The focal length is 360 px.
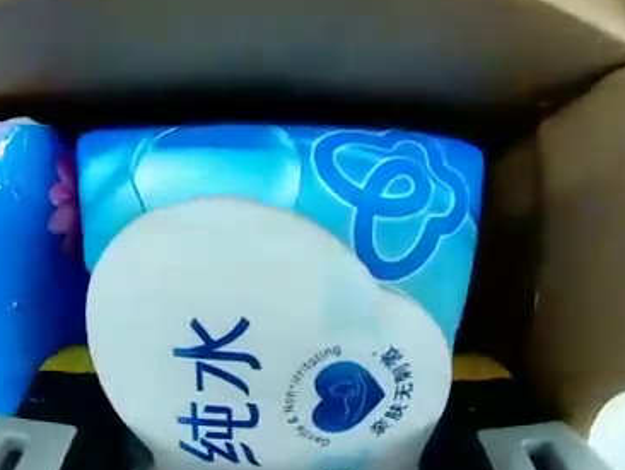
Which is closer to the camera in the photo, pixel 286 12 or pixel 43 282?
pixel 286 12

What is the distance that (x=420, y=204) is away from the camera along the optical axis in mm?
71

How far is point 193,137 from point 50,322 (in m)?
0.066

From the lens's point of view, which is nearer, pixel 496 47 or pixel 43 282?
pixel 496 47

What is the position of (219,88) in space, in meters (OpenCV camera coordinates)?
(-0.020, -0.032, 0.071)

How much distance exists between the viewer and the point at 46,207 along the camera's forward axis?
2.85 inches

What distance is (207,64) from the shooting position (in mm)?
63

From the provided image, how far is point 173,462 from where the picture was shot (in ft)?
0.191

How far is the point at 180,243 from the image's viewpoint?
0.056 metres

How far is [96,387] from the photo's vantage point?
68 millimetres

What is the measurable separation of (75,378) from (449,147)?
10.2 centimetres

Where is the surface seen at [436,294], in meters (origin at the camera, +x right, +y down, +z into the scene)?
(0.027, 0.013, 0.074)

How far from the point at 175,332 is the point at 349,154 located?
46mm

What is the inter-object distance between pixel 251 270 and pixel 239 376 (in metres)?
0.019

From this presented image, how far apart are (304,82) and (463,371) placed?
0.273ft

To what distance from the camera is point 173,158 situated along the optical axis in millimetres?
69

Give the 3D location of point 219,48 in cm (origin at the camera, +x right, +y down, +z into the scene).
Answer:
(-1.6, -3.3, 5.7)

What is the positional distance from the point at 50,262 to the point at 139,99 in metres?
0.049

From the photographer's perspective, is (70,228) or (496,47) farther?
(70,228)

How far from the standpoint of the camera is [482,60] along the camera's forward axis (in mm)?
58

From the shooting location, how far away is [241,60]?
62 millimetres
